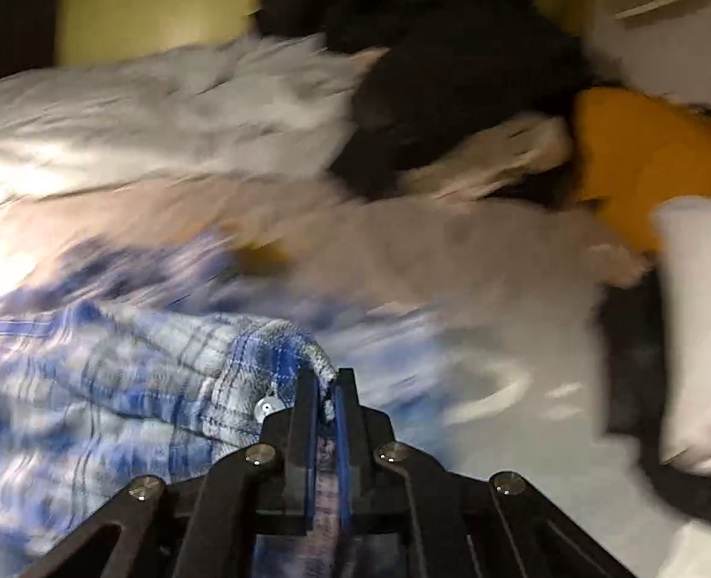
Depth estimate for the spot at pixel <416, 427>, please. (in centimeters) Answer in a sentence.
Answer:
That's 18.8 cm.
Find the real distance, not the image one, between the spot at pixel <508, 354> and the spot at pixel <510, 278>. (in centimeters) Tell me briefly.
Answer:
Roughly 12.0 cm.
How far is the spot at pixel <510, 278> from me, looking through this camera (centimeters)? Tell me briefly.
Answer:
36.0 cm, roughly.
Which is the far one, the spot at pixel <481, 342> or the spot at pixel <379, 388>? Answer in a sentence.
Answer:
The spot at pixel <481, 342> is the more distant one.
